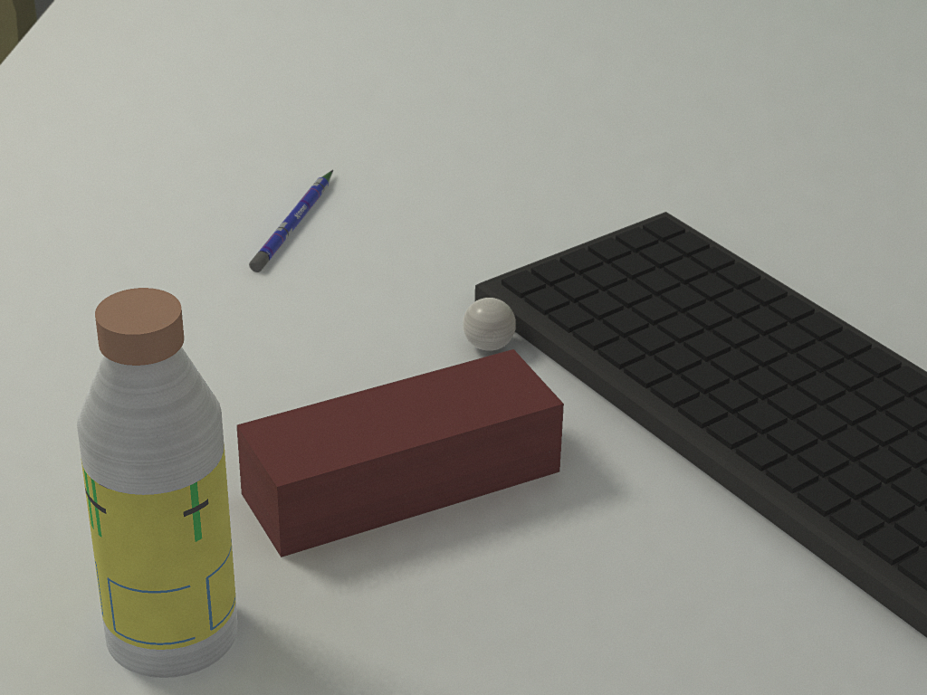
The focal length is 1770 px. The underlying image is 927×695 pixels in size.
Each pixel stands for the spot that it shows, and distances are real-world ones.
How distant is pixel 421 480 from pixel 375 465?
0.026m

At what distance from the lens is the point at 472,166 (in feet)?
3.382

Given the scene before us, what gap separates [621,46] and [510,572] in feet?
1.732

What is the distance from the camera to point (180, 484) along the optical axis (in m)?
0.636

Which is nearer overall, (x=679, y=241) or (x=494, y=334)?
(x=494, y=334)

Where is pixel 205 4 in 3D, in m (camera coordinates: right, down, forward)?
(-0.177, -0.236, 1.217)

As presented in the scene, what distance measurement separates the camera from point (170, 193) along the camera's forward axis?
39.32 inches

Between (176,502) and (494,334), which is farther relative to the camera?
(494,334)

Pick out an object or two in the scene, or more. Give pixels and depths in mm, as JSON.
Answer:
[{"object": "block", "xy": [398, 451], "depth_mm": 744}, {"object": "ball", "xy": [489, 324], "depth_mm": 857}]

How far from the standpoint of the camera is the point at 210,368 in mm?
858

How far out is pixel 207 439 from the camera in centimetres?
63.7

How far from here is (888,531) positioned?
738 millimetres

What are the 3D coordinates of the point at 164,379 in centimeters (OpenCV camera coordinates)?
(-10.5, 1.1, 62.3)

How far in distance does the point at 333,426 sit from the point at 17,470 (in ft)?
0.488

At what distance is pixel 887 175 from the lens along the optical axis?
103.0cm

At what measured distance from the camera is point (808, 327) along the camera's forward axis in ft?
2.839

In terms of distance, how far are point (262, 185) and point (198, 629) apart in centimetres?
38.7

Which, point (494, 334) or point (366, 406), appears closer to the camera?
point (366, 406)
